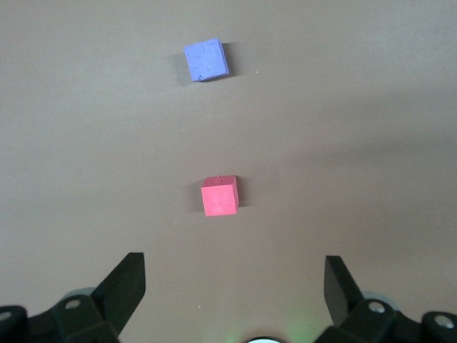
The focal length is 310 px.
Which direction, right or left, takes the gripper farther from the purple-blue cube near (206, 55)?
right

is the pinkish-red cube near (219, 192) to the right of the robot's gripper? True or false?
false

Vertically in the image, from the pinkish-red cube near (219, 192) to the purple-blue cube near (206, 55): up or down?
up

